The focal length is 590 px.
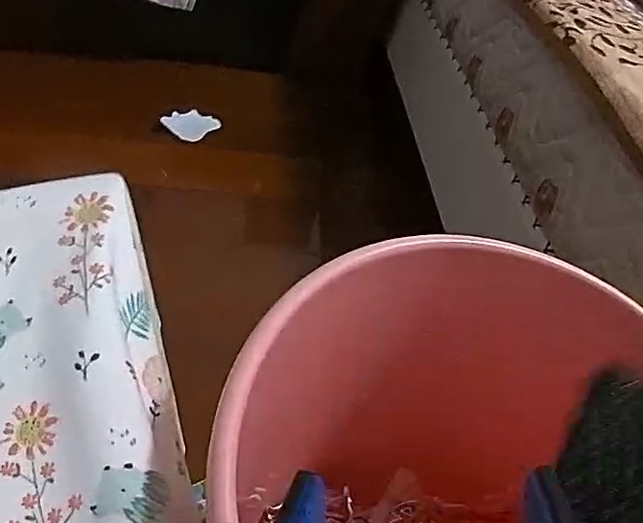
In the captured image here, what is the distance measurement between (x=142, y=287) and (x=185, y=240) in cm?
71.9

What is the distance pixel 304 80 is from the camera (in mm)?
1319

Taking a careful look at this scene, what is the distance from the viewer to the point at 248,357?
0.570 ft

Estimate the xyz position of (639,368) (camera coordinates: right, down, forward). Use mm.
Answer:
(146, 48, 242)

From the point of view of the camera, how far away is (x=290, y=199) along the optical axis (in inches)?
41.65

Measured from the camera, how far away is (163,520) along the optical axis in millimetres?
164

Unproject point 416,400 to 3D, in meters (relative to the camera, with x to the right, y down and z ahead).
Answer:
(0.046, 0.068, 0.281)

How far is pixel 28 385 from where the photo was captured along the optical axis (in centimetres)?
18.9

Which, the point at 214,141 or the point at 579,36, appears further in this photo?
the point at 214,141

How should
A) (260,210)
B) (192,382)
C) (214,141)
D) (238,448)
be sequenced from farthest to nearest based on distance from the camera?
(214,141)
(260,210)
(192,382)
(238,448)

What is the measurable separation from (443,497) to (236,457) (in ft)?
0.688

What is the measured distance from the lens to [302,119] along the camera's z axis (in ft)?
4.006

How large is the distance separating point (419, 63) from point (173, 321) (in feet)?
2.182

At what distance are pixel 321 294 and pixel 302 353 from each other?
0.072ft

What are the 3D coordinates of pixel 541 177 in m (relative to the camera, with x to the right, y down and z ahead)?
(0.258, -0.105, 0.667)

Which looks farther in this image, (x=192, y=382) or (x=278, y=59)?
(x=278, y=59)

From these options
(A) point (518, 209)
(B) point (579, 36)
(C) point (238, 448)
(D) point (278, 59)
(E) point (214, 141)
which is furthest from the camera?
(D) point (278, 59)

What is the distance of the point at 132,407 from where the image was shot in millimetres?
190

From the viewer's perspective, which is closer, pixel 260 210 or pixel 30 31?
pixel 260 210

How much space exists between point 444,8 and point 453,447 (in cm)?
91.4

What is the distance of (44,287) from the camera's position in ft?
0.702

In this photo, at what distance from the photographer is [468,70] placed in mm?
885

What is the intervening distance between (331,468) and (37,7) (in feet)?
4.050
